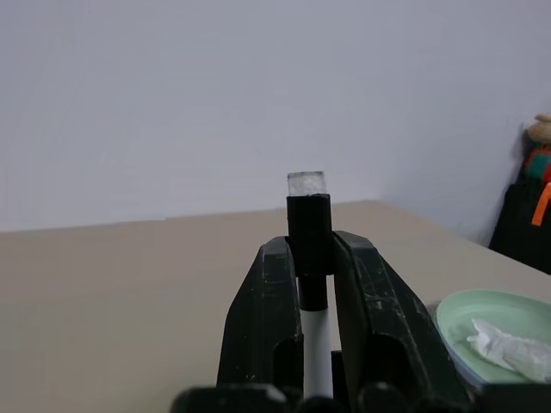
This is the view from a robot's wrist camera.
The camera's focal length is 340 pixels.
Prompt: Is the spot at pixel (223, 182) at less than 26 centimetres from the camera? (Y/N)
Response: N

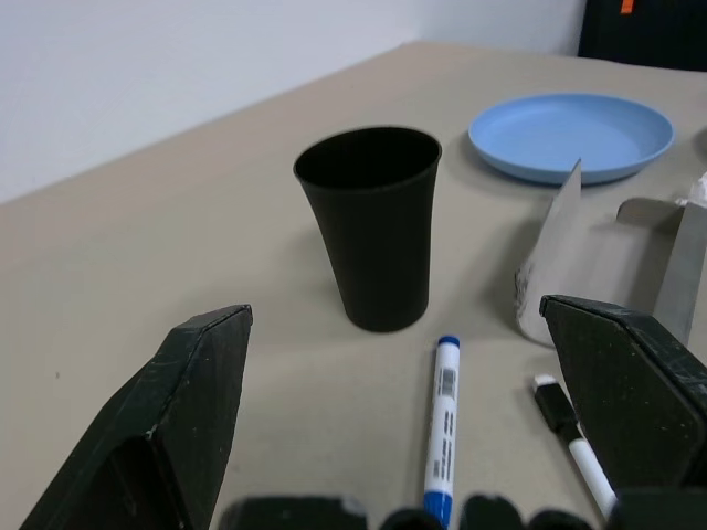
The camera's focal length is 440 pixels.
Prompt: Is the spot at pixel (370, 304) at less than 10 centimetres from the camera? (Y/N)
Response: N

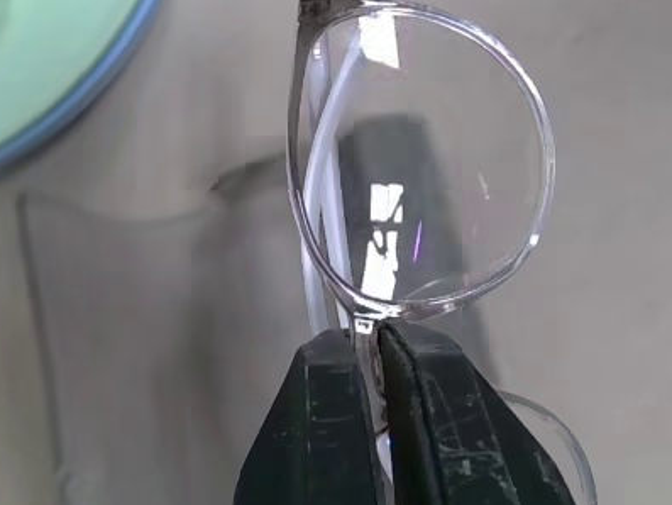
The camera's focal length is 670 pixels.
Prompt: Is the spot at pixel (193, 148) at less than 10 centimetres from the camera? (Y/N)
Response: N

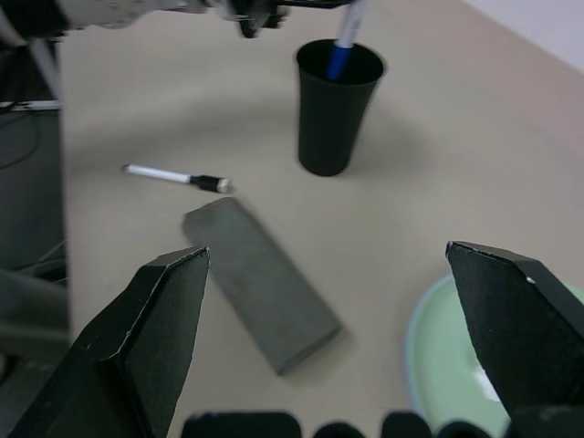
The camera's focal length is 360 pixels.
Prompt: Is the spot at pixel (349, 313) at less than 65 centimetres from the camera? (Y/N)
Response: Y

